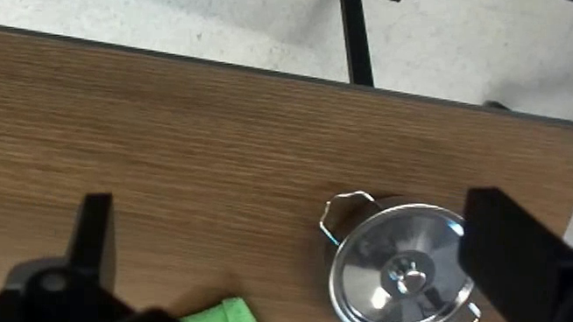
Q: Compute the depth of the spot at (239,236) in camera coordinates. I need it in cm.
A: 44.9
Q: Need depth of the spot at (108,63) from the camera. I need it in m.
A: 0.392
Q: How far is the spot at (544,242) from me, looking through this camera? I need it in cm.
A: 13.9
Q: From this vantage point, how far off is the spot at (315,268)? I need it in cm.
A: 46.6
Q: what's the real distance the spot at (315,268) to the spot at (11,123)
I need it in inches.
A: 9.1
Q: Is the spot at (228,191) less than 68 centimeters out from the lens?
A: Yes.
